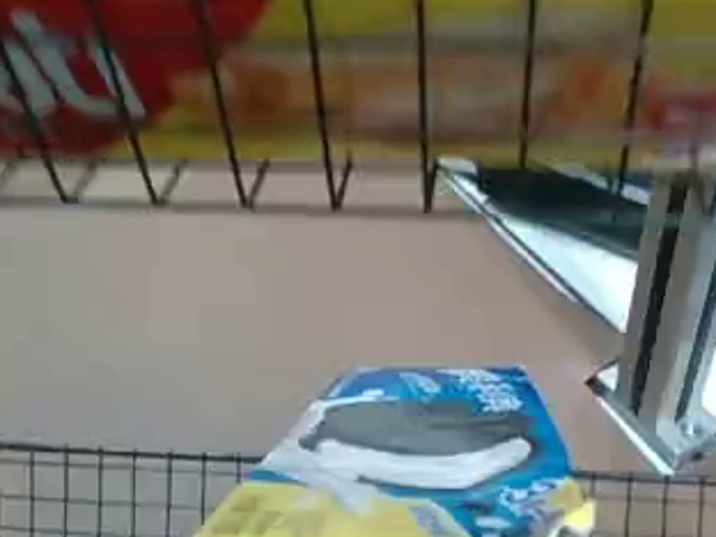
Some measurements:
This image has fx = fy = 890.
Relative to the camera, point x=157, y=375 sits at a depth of 23 inches.
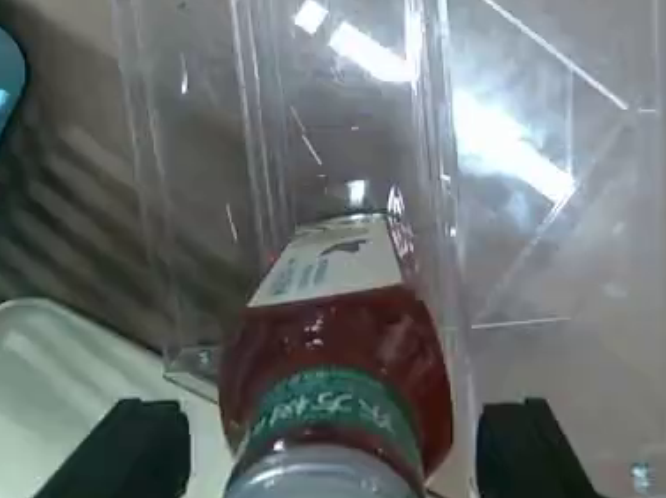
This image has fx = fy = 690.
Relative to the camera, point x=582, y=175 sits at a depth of 14 inches.
